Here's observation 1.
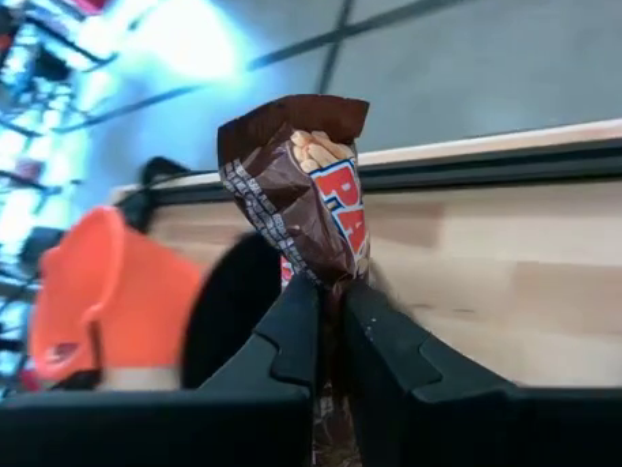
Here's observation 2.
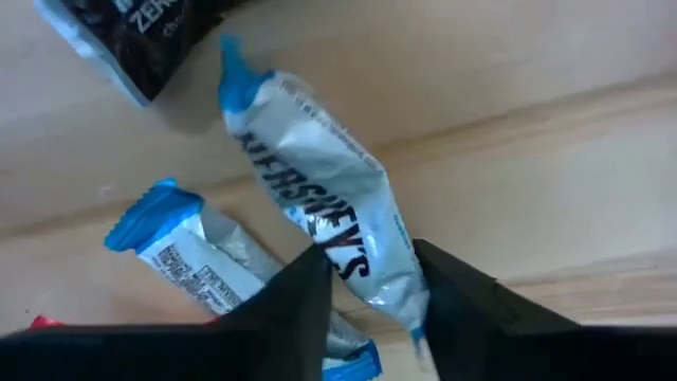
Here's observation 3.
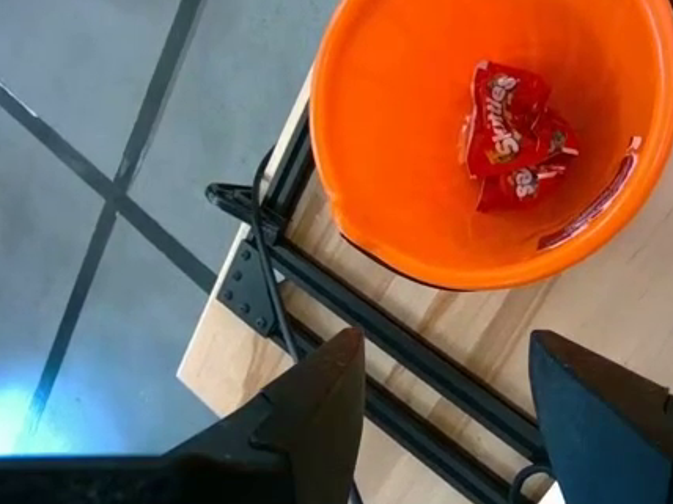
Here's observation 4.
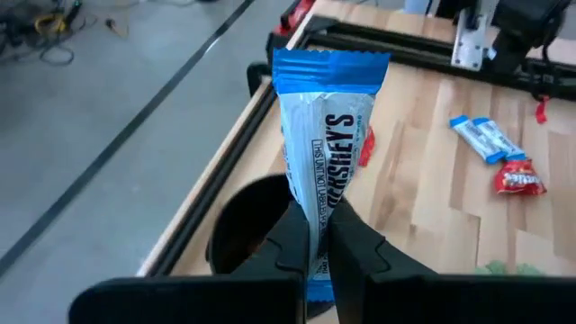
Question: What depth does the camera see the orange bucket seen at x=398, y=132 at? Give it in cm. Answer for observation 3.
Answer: 30.0 centimeters

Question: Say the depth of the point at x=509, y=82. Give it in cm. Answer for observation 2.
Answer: 9.0 centimeters

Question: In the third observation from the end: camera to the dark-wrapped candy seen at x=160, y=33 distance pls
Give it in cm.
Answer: 7.3 centimeters

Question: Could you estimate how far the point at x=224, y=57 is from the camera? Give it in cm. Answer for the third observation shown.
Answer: 152.7 centimeters

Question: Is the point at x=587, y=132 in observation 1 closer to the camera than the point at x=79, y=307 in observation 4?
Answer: no

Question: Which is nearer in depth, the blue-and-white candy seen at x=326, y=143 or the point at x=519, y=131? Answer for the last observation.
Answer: the blue-and-white candy seen at x=326, y=143

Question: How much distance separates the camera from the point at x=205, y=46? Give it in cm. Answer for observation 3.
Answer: 155.9 centimeters

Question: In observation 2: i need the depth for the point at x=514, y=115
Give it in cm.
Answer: 9.4 centimeters

